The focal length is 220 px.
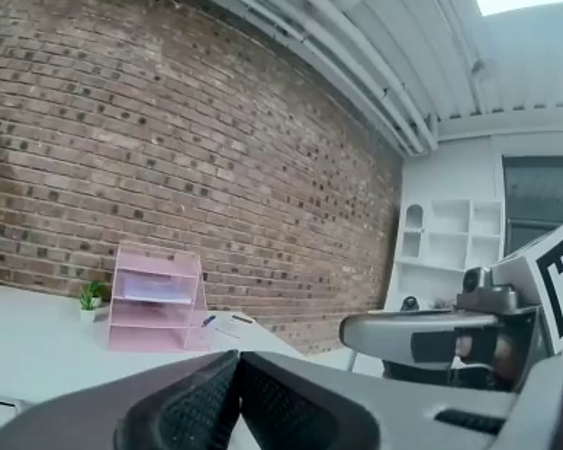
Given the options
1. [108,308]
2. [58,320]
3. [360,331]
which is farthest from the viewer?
[108,308]

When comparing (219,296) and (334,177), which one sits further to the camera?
(334,177)

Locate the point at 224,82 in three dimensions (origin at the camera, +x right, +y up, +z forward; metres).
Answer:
(-0.277, 0.782, 1.056)

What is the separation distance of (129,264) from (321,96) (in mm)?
1714

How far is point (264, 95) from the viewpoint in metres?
1.237

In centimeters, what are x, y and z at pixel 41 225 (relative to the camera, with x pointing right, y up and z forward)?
(-89.5, 2.1, 52.5)

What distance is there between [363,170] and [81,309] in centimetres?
214.0

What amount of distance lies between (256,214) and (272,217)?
0.374 ft

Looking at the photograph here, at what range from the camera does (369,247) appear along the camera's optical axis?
2050 mm

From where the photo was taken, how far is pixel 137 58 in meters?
0.751

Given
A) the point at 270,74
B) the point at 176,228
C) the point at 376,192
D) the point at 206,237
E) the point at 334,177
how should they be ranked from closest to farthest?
1. the point at 176,228
2. the point at 206,237
3. the point at 270,74
4. the point at 334,177
5. the point at 376,192

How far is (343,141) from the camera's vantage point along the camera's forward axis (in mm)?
1755

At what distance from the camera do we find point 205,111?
989mm

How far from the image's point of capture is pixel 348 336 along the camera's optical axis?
0.140m

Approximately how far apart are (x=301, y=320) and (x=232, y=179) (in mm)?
1045

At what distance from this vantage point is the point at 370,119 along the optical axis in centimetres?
211.1

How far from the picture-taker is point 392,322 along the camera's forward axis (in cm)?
13.2

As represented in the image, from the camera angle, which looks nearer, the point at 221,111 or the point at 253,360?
the point at 253,360

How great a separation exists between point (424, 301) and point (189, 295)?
220.6cm

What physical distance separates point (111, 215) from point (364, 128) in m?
2.153

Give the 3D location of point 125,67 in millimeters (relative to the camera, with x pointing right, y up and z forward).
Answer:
(-654, 742, 719)

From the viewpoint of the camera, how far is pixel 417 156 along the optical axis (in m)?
2.502
